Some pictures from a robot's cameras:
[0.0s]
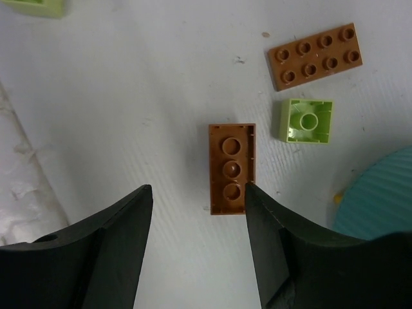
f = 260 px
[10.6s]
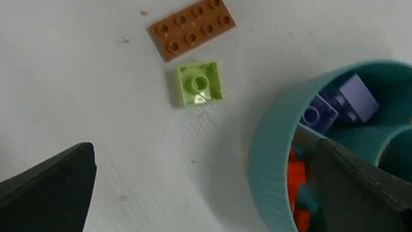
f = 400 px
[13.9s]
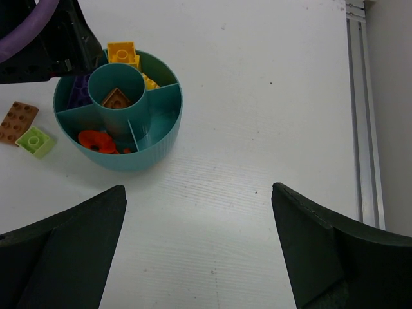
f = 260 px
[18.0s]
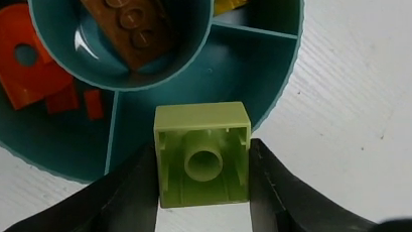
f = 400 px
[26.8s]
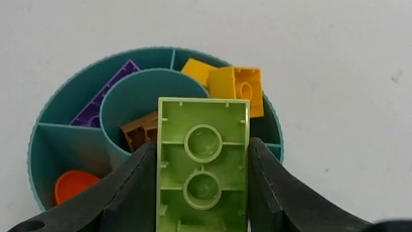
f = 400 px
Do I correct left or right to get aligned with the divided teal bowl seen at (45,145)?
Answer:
Left
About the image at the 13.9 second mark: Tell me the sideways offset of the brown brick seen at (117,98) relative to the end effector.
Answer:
10.8 centimeters left
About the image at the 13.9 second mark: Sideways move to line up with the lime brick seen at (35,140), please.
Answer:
23.0 centimeters left
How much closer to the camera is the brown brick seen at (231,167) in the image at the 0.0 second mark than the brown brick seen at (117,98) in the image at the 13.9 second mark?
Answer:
14.6 centimeters
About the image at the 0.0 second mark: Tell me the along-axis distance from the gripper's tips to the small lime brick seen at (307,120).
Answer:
5.7 centimeters
